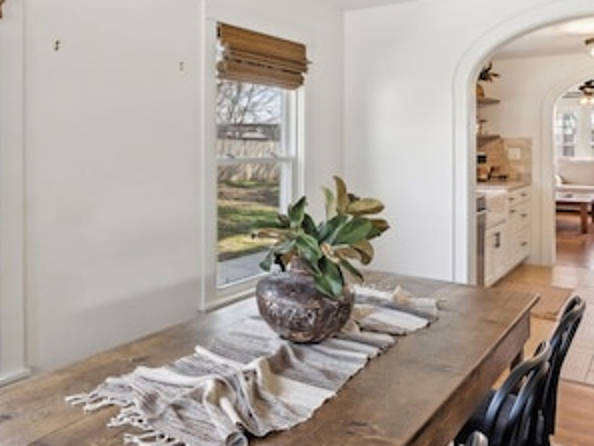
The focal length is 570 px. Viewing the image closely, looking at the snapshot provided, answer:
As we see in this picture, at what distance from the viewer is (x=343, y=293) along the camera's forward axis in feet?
5.62

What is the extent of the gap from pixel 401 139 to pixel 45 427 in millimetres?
3097

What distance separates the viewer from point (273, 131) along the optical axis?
11.7 feet

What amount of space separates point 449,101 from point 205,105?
169cm

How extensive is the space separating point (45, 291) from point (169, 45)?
1260mm

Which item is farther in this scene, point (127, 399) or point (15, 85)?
point (15, 85)

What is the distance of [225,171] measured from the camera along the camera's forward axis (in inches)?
124

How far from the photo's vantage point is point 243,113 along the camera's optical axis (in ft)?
10.7

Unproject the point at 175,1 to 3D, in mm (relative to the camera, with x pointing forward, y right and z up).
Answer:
(2638, -602, 1094)

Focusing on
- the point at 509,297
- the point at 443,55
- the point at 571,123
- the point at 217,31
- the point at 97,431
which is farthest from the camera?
the point at 571,123

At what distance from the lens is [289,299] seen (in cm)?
172

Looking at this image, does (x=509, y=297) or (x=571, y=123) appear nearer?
(x=509, y=297)

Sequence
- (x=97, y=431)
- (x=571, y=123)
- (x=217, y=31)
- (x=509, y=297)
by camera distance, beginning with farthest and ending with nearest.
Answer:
(x=571, y=123), (x=217, y=31), (x=509, y=297), (x=97, y=431)

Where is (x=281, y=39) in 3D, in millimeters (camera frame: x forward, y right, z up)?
(3363, -104, 1135)

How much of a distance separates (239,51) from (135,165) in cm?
95

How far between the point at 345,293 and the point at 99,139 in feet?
4.16

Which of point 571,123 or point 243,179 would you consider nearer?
point 243,179

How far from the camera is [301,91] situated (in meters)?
3.65

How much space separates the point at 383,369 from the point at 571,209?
9140mm

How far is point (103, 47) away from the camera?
90.3 inches

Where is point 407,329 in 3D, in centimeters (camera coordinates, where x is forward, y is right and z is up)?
(196, 36, -34)

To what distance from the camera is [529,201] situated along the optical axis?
6511 millimetres

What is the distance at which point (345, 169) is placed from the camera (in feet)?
13.6
